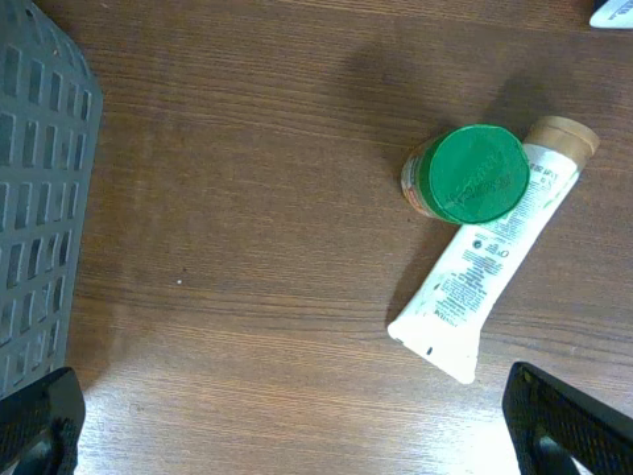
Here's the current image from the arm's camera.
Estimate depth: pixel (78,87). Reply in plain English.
The range from the camera to pixel (78,87) is 29.2 cm.

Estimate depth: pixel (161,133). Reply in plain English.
The range from the camera to pixel (161,133) is 35.4 cm.

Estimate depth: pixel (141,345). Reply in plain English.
The range from the camera to pixel (141,345) is 37.2 cm.

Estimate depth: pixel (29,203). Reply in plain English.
The range from the camera to pixel (29,203) is 25.3 cm.

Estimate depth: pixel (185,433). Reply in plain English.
The range from the camera to pixel (185,433) is 38.2 cm.

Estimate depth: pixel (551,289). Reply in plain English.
The range from the camera to pixel (551,289) is 37.7 cm.

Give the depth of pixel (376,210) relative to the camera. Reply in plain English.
The distance from the camera to pixel (376,210) is 36.6 cm.

